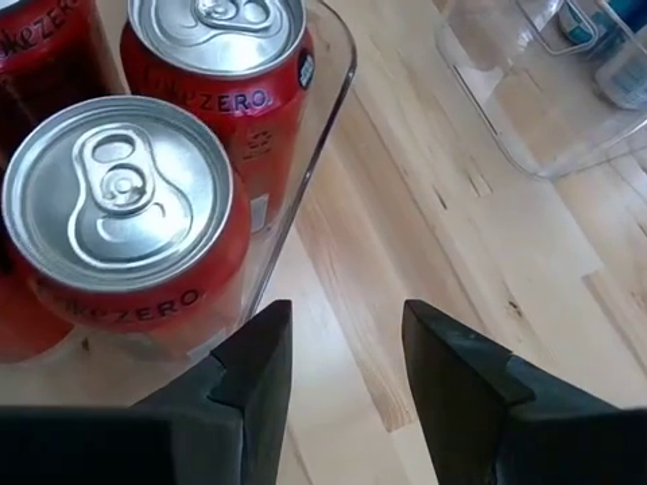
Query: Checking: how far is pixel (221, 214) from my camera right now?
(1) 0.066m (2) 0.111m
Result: 2
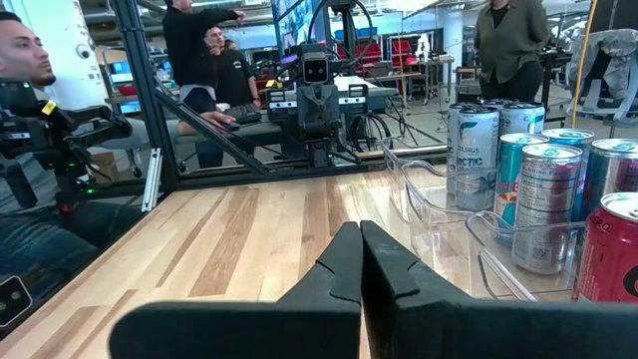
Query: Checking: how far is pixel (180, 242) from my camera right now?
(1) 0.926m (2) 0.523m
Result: 2
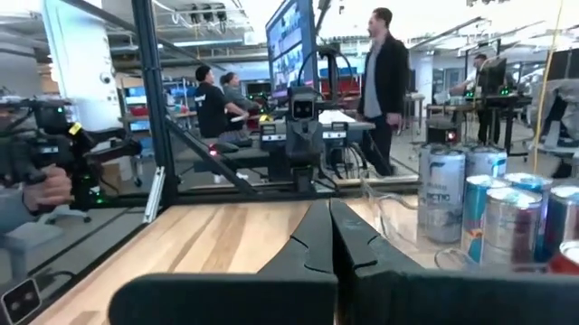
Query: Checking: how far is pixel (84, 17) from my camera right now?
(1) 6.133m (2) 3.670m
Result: 2
